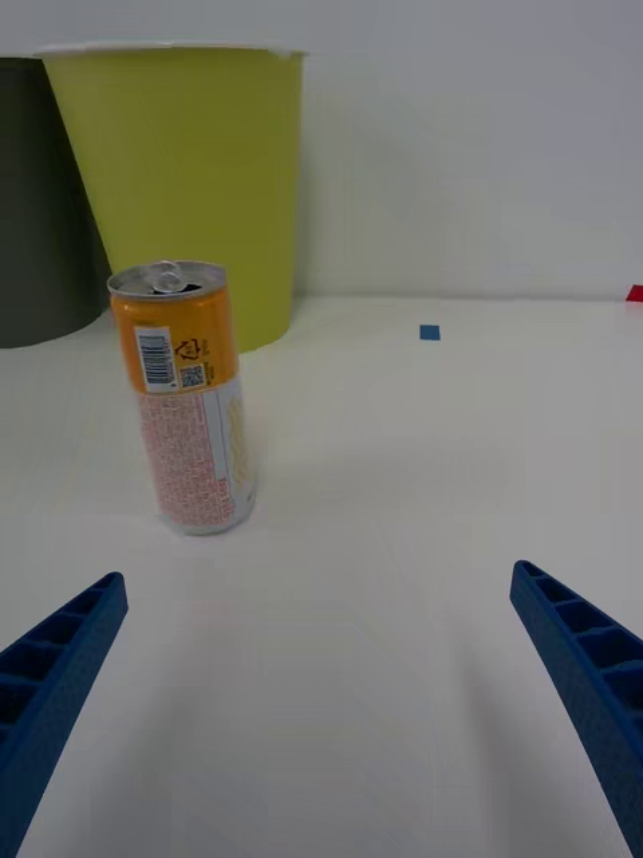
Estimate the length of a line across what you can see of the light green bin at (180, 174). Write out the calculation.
True size: about 17.6 cm
Opposite edges: (87, 195), (298, 202)
Size in pixels = sqrt((298 - 87)^2 + (202 - 195)^2) = 211 px
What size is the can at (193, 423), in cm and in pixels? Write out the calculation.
True size: about 14.0 cm
Opposite edges: (163, 262), (214, 534)
Size in pixels = sqrt((214 - 163)^2 + (534 - 262)^2) = 277 px
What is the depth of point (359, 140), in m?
0.523
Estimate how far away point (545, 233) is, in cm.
55.6
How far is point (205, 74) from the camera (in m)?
0.342
